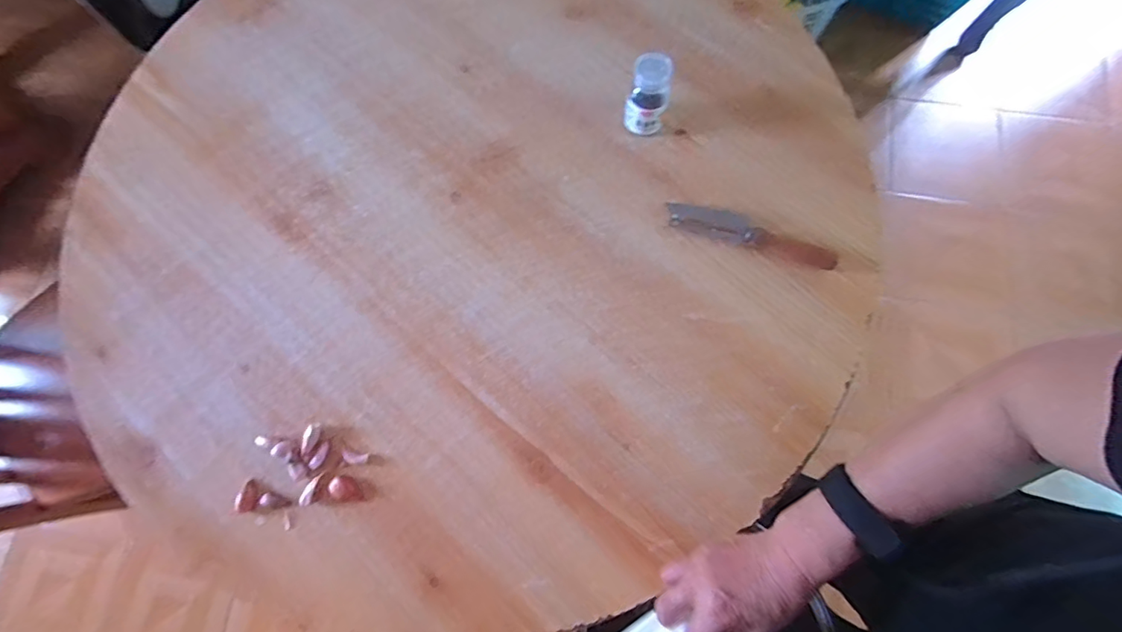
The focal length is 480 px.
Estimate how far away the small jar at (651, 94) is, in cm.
55.8
